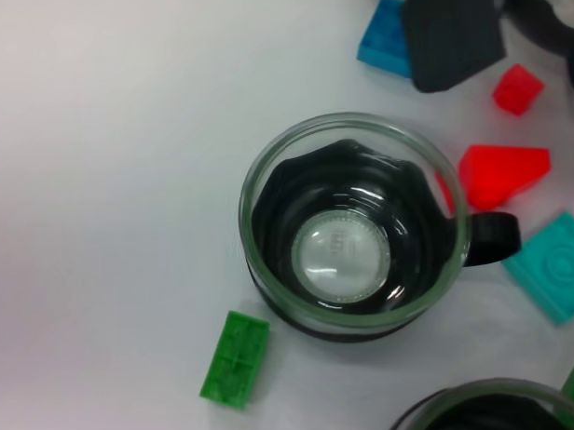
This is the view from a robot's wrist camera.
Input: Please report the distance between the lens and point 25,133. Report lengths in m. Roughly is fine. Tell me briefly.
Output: Point 25,133 appears at a camera distance of 0.25 m.
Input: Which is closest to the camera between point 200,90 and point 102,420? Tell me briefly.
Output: Checking point 200,90 against point 102,420, the one with less depth is point 102,420.
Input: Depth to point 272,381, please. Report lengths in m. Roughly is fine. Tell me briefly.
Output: The distance from the camera to point 272,381 is 0.21 m.
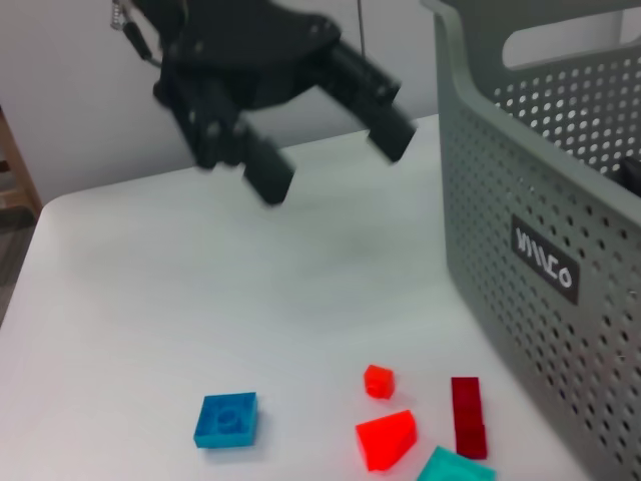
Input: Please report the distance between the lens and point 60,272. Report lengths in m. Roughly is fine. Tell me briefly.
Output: Point 60,272 appears at a camera distance of 0.53 m.
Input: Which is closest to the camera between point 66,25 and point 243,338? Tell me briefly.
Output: Checking point 66,25 against point 243,338, the one with less depth is point 243,338.
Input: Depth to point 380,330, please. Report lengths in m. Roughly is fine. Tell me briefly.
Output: The distance from the camera to point 380,330 is 0.41 m.
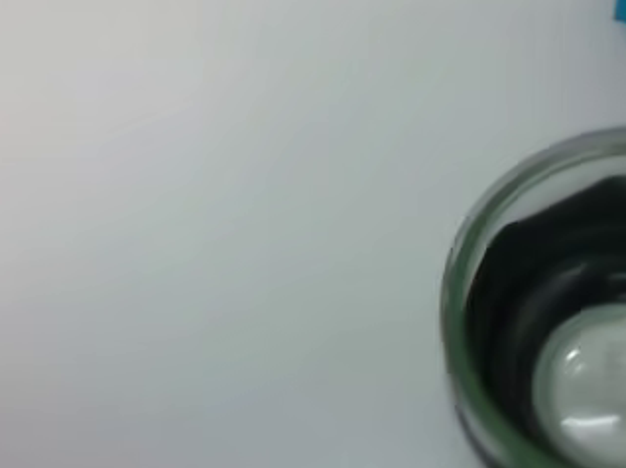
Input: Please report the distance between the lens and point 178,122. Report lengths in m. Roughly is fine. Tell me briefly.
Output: Point 178,122 appears at a camera distance of 0.30 m.
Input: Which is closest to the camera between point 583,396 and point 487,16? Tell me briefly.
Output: Checking point 583,396 against point 487,16, the one with less depth is point 583,396.
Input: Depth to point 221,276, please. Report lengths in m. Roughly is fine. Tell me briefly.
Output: The distance from the camera to point 221,276 is 0.28 m.
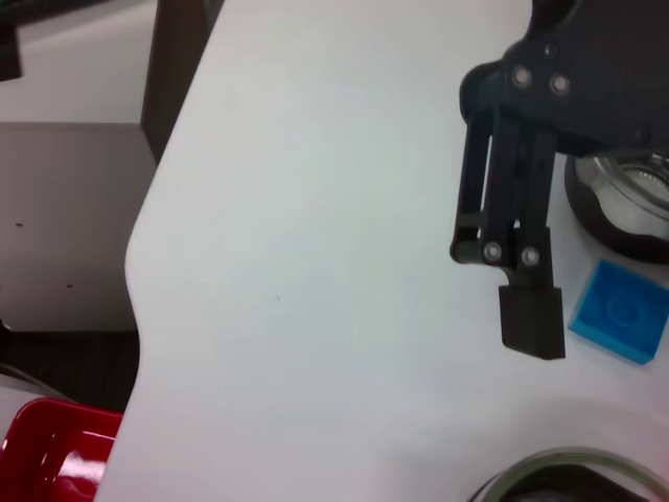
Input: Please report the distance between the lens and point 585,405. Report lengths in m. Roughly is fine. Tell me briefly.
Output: Point 585,405 appears at a camera distance of 0.24 m.
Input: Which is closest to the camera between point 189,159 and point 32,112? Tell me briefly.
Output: Checking point 189,159 against point 32,112, the one with less depth is point 189,159.
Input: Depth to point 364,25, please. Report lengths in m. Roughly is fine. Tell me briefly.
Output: The distance from the camera to point 364,25 is 0.33 m.
